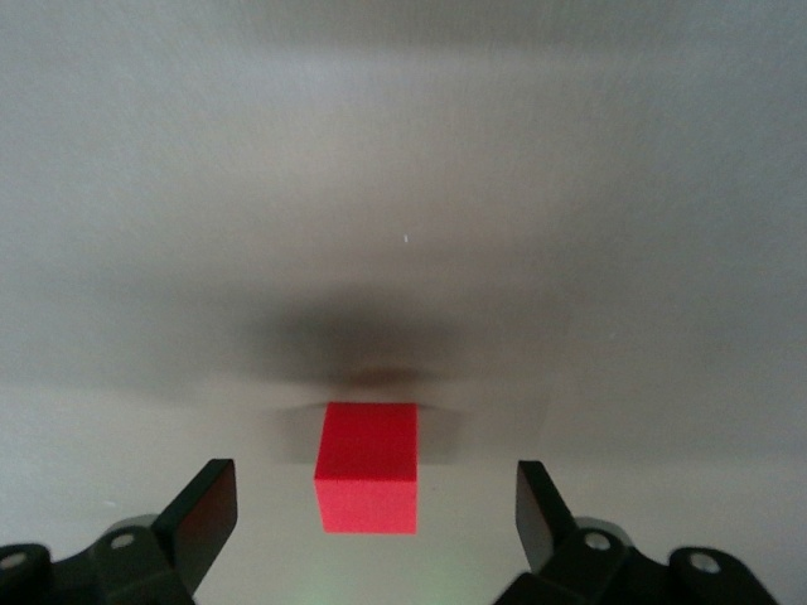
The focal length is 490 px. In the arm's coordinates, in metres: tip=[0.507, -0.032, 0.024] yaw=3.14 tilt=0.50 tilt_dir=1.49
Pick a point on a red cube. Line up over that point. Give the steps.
Red cube: at (366, 475)
Going straight down, the gripper lands at: (379, 460)
Gap right in the picture ≈ -0.005 m
Gap up in the picture ≈ -0.003 m
Picture right, in the arm's axes = (cos(yaw), sin(yaw)) = (cos(3.14), sin(3.14)) = (-1.000, 0.002)
Picture up, in the arm's axes = (-sin(yaw), cos(yaw)) = (-0.002, -1.000)
Move = gap right × picture right + gap up × picture up = -0.005 × (-1.000, 0.002) + (-0.003) × (-0.002, -1.000) = (0.005, 0.003) m
New position = tip + move = (0.507, -0.032) + (0.005, 0.003) = (0.512, -0.029) m
Distance to move = √(0.005² + 0.003²) = 0.006 m
Lined up to begin with (within 0.02 m)? 0.006 < 0.02, so yes
